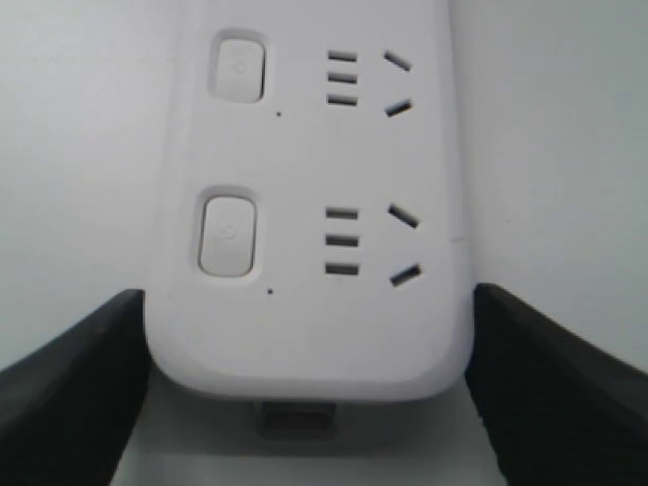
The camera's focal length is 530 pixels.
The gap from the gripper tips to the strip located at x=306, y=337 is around 1.3cm.
